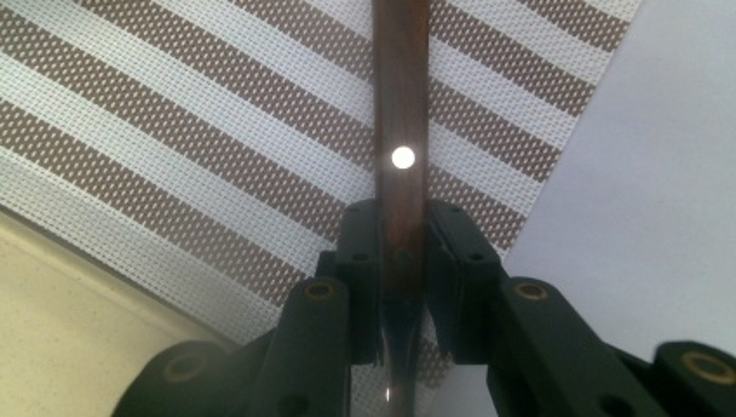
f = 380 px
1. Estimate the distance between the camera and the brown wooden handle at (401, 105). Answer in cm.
Roughly 8.6 cm.
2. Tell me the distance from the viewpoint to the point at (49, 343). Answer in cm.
It's about 9.9 cm away.
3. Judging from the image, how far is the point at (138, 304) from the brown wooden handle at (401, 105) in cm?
Roughly 8.6 cm.
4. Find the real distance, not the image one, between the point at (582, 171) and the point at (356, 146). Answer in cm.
Around 6.7 cm, point to point.
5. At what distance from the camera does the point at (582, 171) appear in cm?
Its depth is about 11.1 cm.
